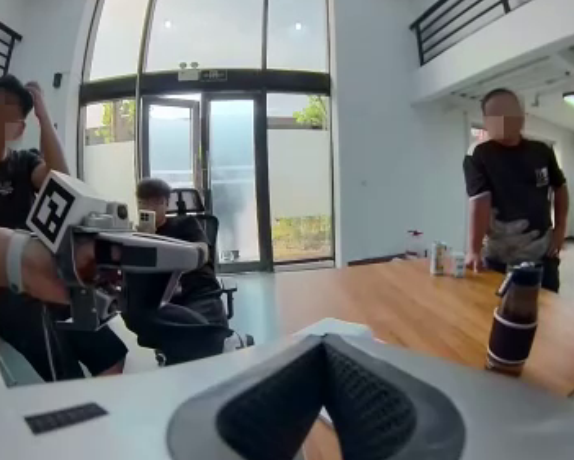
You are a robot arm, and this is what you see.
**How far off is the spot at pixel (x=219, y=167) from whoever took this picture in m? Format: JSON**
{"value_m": 3.25}

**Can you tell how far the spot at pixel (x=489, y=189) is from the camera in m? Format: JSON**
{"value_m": 0.94}

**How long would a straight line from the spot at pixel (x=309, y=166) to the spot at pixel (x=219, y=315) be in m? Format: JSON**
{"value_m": 2.58}

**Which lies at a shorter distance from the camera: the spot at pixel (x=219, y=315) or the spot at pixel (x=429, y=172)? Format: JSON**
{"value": "spot at pixel (x=219, y=315)"}

